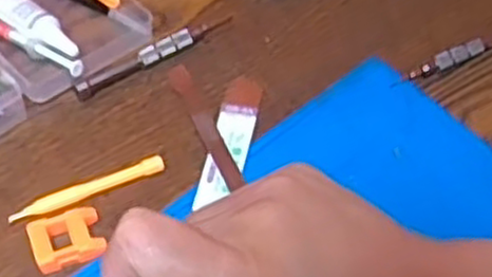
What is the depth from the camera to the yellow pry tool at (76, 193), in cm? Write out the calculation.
Opposite edges: (8, 220), (163, 161)
Actual span across the view ≈ 8.6 cm
Apparent span = √((163 − 8)² + (220 − 161)²) = 166 px
Focal length ≈ 770 px
Depth = focal length × actual span / apparent span = 770 × 8.6 / 166 = 39.9 cm
